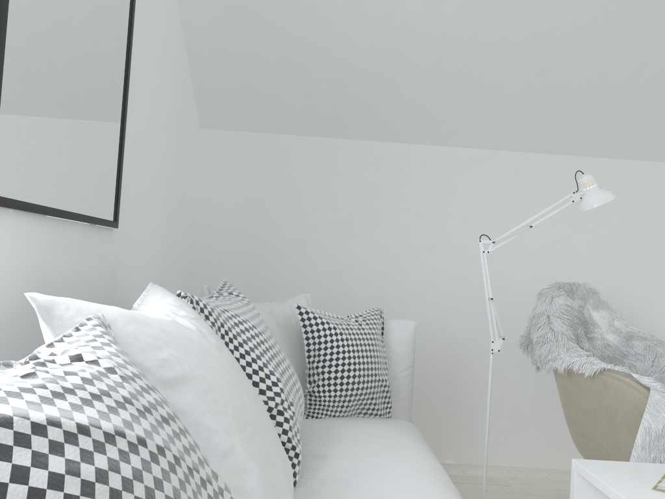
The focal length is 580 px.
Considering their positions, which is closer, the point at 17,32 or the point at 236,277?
the point at 17,32

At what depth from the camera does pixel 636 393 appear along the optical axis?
1.80 meters

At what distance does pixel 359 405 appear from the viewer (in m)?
2.01

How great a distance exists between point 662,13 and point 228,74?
1.84 metres

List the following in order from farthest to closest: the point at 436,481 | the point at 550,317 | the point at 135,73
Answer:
the point at 550,317, the point at 135,73, the point at 436,481

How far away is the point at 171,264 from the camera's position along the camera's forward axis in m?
2.55

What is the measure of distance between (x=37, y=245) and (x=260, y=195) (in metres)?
1.69

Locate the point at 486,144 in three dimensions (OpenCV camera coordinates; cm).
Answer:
(79, -54, 297)

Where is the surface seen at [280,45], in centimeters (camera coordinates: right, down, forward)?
(-23, -89, 251)

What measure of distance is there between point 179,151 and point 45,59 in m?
1.29

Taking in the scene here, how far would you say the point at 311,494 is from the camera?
1277 mm

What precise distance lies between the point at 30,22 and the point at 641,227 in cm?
291

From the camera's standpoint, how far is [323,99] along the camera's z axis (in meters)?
2.76

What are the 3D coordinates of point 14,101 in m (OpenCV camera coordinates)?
(-0.64, -0.30, 1.15)

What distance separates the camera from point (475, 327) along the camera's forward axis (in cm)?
297

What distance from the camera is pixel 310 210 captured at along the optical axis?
2.96 meters

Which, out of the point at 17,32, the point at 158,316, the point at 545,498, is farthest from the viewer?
the point at 545,498

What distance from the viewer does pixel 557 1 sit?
90.0 inches

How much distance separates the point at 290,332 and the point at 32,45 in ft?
3.90

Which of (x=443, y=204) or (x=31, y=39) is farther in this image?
(x=443, y=204)

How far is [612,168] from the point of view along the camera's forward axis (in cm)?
301

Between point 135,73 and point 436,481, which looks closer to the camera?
point 436,481

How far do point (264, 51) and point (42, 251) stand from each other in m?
1.54
